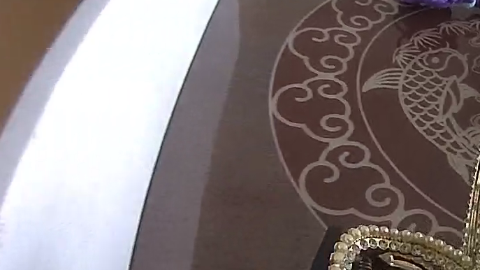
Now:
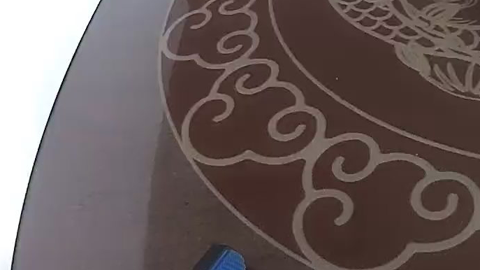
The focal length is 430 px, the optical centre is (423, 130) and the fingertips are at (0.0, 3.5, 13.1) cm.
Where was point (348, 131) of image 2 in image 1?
[418, 207]
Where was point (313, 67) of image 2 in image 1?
[393, 157]
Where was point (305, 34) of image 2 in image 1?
[386, 131]
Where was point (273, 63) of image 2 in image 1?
[365, 148]
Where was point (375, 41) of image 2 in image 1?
[434, 148]
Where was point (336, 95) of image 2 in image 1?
[410, 181]
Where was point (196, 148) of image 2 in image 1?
[312, 198]
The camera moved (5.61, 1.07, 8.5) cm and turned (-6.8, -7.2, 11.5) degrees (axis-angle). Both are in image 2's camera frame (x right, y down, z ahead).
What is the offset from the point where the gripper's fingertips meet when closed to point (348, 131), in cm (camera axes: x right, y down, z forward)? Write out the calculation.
Same point in image 1: (418, 207)
Lens distortion: small
With the camera's turn undone = (418, 207) rotated by (6.8, 7.2, -11.5) degrees = (482, 150)
Disparity in x = 482 − 348 = 134 px
Pixels from centre = 482 − 423 = 59 px
Depth = (focal length × move right − pixels from centre × move ahead) ÷ disparity = (430 × 5.61 − 59 × 8.5) ÷ 134 = (2412.3 − 501.5) ÷ 134 = 1910.8 ÷ 134 = 14.3 cm
Right of the camera = (x − centre x) × depth ÷ focal length = (348 − 423) × 14.3 ÷ 430 = -2.5 cm
Down from the camera = (y − centre y) × depth ÷ focal length = (131 − 130) × 14.3 ÷ 430 = 0.0 cm
Offset = (right, down, depth) − fingertips = (-2.5, 0.0, 14.3) − (0.0, 3.5, 13.1) = (-2.5, -3.5, 1.2) cm
Would the fingertips close on that exact spot? no
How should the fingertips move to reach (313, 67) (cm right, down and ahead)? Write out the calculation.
Same point in image 1: (393, 157)
Lens distortion: small
With the camera's turn undone = (393, 157) rotated by (6.8, 7.2, -11.5) degrees = (448, 106)
Disparity in x = 448 − 313 = 135 px
Pixels from centre = 448 − 423 = 25 px
Depth = (focal length × move right − pixels from centre × move ahead) ÷ disparity = (430 × 5.61 − 25 × 8.5) ÷ 135 = (2412.3 − 212.5) ÷ 135 = 2199.8 ÷ 135 = 16.3 cm
Right of the camera ≈ -4.3 cm
Down from the camera ≈ -2.5 cm
Offset = (right, down, depth) − fingertips = (-4.3, -2.5, 16.3) − (0.0, 3.5, 13.1) = (-4.3, -6.0, 3.2) cm
Would the fingertips close on that exact spot? no
